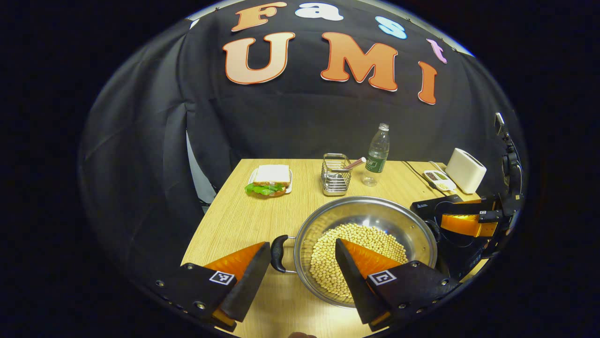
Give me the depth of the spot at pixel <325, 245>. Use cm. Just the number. 26.6
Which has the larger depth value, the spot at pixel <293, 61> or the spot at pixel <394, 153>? spot at pixel <394, 153>
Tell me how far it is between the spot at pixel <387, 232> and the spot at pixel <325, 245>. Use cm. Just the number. 15.8
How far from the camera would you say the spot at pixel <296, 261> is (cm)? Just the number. 18.7
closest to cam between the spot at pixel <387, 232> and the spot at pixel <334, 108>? spot at pixel <387, 232>
